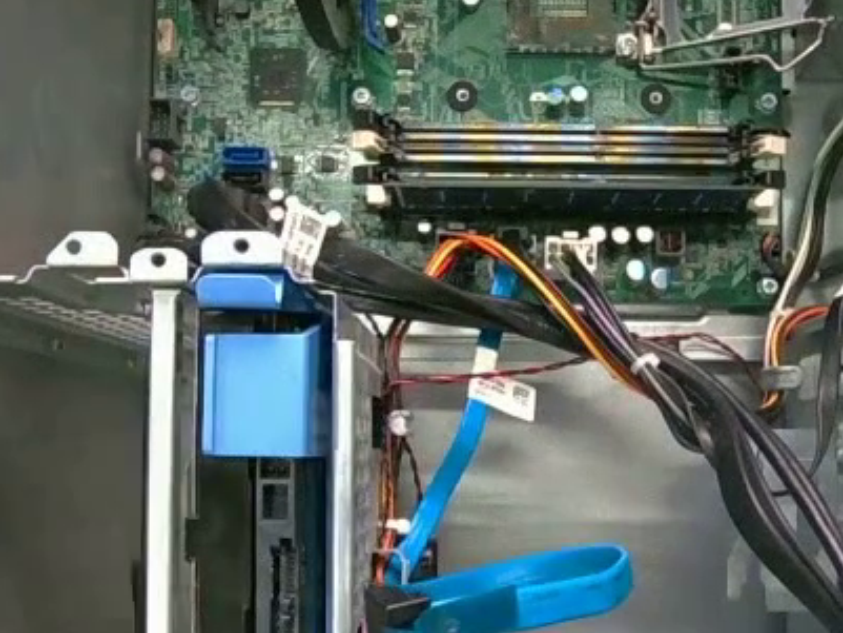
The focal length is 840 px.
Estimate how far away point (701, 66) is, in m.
0.312
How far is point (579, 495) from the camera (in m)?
0.336
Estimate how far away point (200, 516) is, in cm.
18.0
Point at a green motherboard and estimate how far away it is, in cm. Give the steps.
Location: (490, 17)
Edge pixels: (154, 101), (780, 111)
Size in the image = √((780 - 154)² + (111 - 101)²) = 626 px
True size ≈ 23.9 cm
Distance from the camera = focal length × true size / size in the image = 840 × 23.9 / 626 = 32.1 cm
